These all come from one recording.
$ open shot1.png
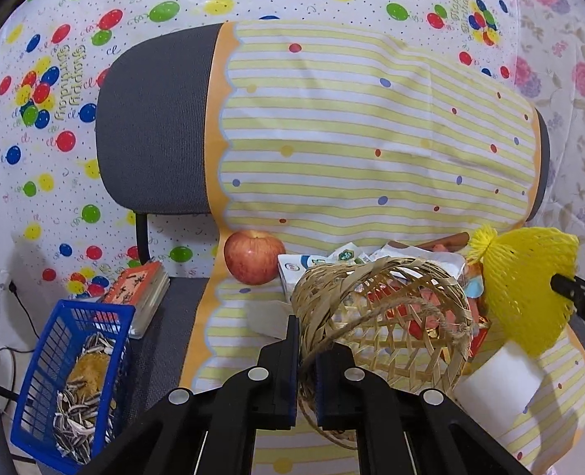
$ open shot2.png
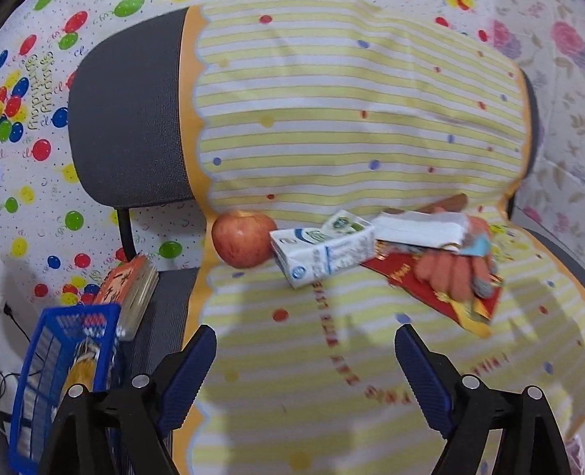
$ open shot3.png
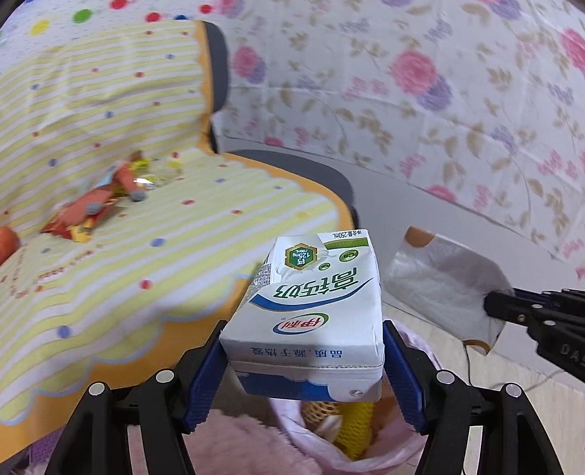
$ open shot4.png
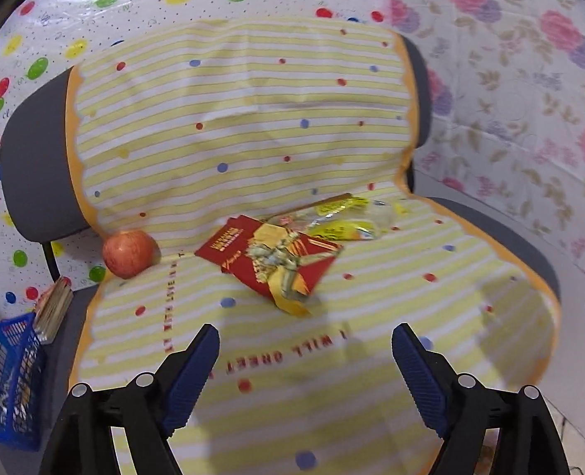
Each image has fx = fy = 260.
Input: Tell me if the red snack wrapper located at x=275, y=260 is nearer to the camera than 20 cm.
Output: no
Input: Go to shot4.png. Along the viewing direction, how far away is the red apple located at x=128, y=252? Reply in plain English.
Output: 29.9 cm.
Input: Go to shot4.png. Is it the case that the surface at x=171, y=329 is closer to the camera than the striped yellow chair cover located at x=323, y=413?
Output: no
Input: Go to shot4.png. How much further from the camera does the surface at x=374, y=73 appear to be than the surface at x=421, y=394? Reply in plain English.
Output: Estimated 29.0 cm.
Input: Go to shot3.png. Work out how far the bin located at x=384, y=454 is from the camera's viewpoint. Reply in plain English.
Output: 23.4 cm, roughly.
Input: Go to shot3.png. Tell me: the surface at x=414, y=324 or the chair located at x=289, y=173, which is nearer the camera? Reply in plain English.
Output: The chair located at x=289, y=173, by the look of it.
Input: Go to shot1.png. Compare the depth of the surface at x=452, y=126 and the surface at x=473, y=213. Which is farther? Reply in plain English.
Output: The surface at x=473, y=213, it's more distant.
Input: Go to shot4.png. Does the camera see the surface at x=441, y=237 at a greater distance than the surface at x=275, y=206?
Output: no
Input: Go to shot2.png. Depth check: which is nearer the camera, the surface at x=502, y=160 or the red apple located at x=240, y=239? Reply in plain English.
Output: The red apple located at x=240, y=239 is nearer the lens.
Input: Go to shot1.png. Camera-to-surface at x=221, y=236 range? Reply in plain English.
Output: Estimated at 36.5 cm.
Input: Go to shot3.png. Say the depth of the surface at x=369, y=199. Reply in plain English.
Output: Looks like 66.2 cm.
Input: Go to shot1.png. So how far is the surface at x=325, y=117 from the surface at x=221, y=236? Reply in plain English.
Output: Around 21.7 cm, point to point.
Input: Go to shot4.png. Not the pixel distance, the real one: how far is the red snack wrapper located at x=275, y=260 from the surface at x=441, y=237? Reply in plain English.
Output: They're about 24.2 cm apart.
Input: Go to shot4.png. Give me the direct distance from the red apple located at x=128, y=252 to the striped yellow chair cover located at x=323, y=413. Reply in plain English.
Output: About 30.9 cm.
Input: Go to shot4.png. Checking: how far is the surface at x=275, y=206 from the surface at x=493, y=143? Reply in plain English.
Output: approx 55.0 cm
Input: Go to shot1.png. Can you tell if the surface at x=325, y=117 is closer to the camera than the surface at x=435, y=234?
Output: yes
